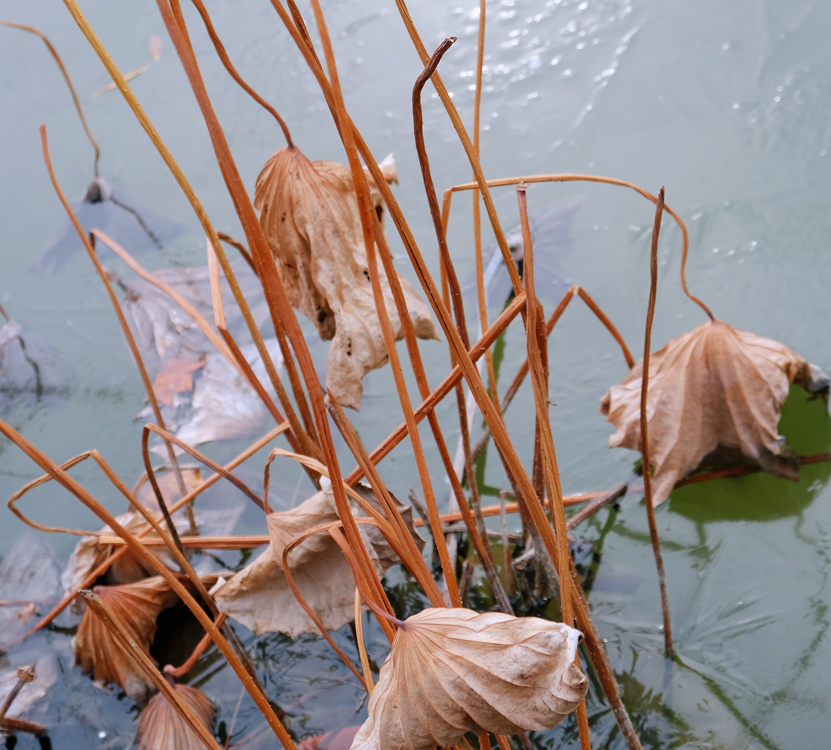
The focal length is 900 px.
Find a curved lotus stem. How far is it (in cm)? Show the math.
Location: (599, 180)
Opposite edges: (455, 185), (689, 245)
Size in the image = √((689 − 455)² + (245 − 185)²) = 242 px
Physical size ≈ 21.8 cm
Depth = focal length × physical size / size in the image = 900 × 21.8 / 242 = 81.1 cm
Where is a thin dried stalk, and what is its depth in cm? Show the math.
Location: (462, 327)
Opposite edges: (433, 53), (504, 609)
Size in the image = √((504 − 433)² + (609 − 53)²) = 561 px
Physical size ≈ 49.9 cm
Depth = focal length × physical size / size in the image = 900 × 49.9 / 561 = 80.1 cm
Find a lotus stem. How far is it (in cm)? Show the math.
Location: (644, 430)
Opposite edges: (661, 191), (667, 656)
Size in the image = √((667 − 661)² + (656 − 191)²) = 465 px
Physical size ≈ 45.6 cm
Depth = focal length × physical size / size in the image = 900 × 45.6 / 465 = 88.3 cm
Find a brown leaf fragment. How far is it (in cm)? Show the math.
Location: (331, 263)
Opposite edges: (287, 146), (359, 405)
Size in the image = √((359 − 287)² + (405 − 146)²) = 269 px
Physical size ≈ 28.3 cm
Depth = focal length × physical size / size in the image = 900 × 28.3 / 269 = 94.7 cm
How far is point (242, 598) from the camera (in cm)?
93.5
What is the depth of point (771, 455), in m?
1.091
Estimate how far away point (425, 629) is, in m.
0.655
